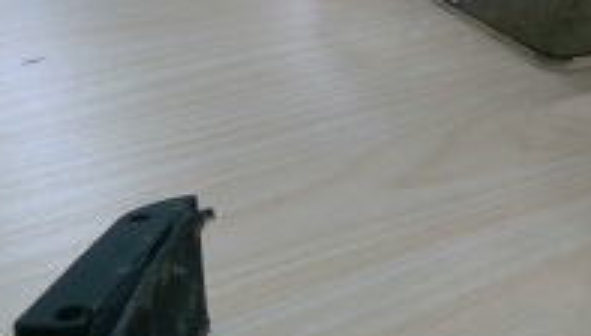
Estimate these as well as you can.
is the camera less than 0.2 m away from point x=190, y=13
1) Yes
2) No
2
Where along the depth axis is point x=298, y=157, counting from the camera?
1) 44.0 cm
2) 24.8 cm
2
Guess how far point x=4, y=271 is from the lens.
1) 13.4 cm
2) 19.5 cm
2
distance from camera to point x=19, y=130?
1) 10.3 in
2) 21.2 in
1
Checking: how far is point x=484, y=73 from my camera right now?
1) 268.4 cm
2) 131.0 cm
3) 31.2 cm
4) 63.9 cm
3
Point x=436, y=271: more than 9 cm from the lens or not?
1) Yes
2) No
1
